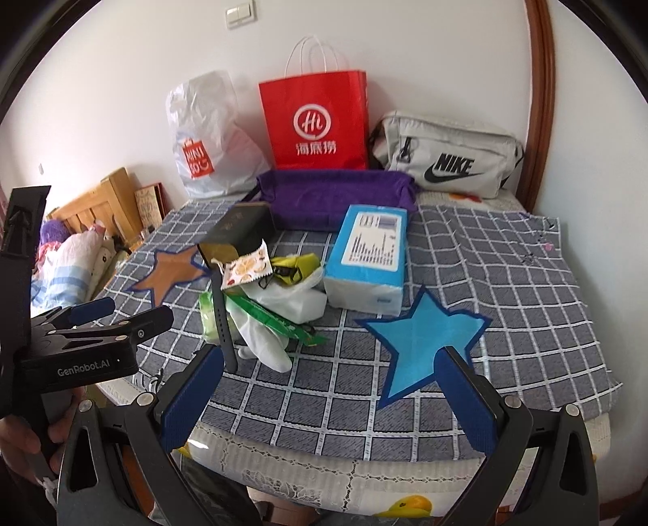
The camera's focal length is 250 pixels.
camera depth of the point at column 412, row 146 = 48.4 centimetres
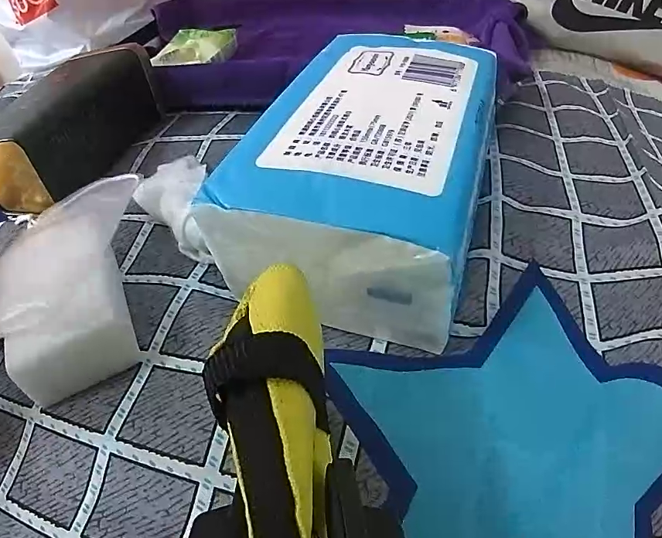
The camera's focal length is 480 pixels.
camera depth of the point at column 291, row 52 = 37.1 centimetres
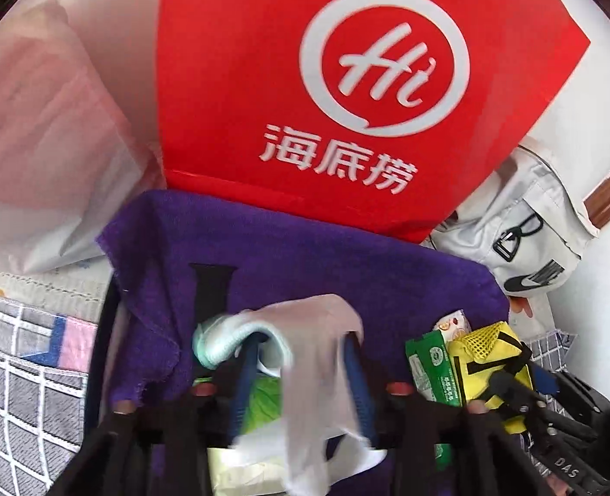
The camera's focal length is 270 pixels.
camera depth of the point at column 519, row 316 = 28.9 centimetres
